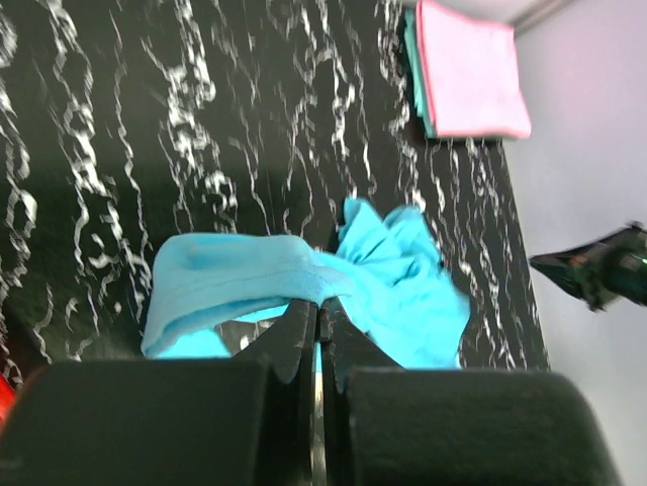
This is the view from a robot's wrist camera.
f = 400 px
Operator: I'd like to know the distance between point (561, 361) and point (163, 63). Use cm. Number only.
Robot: 86.1
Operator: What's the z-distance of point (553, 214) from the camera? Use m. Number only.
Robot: 0.766
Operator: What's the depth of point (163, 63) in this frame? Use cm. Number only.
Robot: 44.3
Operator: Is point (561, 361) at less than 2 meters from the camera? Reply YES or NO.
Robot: YES
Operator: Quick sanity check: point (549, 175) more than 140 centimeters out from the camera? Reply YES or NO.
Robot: NO
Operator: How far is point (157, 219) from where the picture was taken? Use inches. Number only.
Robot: 16.3
